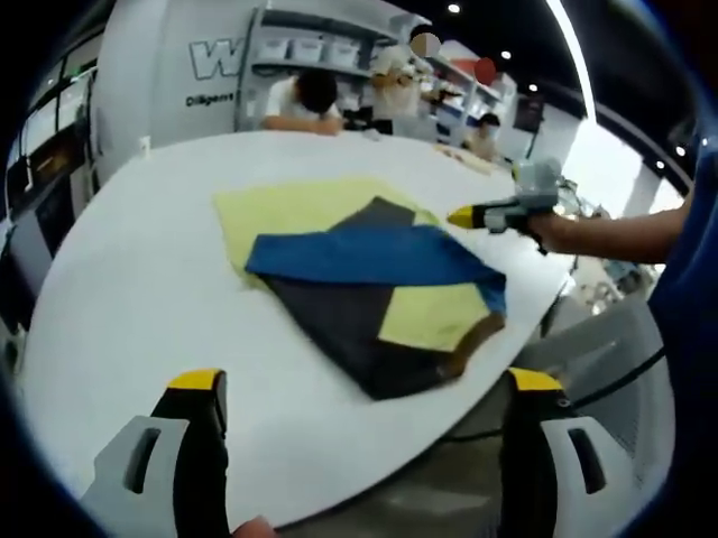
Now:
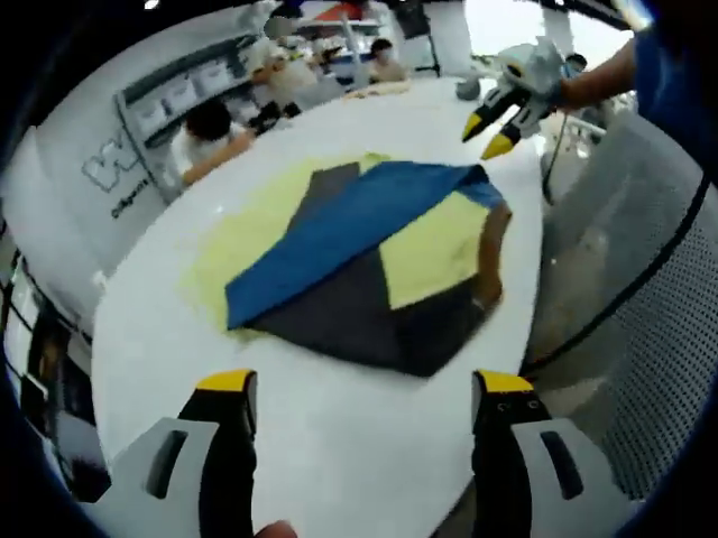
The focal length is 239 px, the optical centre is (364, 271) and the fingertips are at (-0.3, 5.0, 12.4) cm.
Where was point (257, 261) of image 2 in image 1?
[294, 235]
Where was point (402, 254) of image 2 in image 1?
[407, 304]
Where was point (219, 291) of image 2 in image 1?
[251, 234]
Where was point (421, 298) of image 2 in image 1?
[403, 343]
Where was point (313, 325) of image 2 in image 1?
[312, 312]
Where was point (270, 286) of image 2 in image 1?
[296, 261]
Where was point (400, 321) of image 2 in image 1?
[379, 350]
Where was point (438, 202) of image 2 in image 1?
[456, 283]
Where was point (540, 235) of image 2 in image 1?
[515, 353]
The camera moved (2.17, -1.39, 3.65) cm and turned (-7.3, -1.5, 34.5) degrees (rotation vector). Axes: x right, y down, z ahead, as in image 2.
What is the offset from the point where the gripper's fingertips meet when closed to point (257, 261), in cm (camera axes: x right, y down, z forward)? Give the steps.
Same point in image 1: (294, 235)
Lens distortion: too large to triangulate
Estimated depth ≈ 27.1 cm
Right of the camera ≈ -13.1 cm
Down from the camera ≈ -1.2 cm
From the fingertips = (right, down, depth) - fingertips = (-13.1, -1.2, 27.1) - (-0.3, 5.0, 12.4) = (-12.8, -6.2, 14.7) cm
Would the fingertips close on that exact spot? no
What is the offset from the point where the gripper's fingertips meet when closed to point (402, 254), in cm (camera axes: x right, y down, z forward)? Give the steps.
Same point in image 1: (407, 304)
Lens distortion: too large to triangulate
Estimated depth ≈ 22.6 cm
Right of the camera = (x - centre x) × depth / focal length = (402 - 364) × 22.6 / 239 = 3.6 cm
Down from the camera = (y - centre y) × depth / focal length = (254 - 271) × 22.6 / 239 = -1.6 cm
From the fingertips = (right, down, depth) - fingertips = (3.6, -1.6, 22.6) - (-0.3, 5.0, 12.4) = (3.9, -6.6, 10.2) cm
Would the fingertips close on that exact spot? no
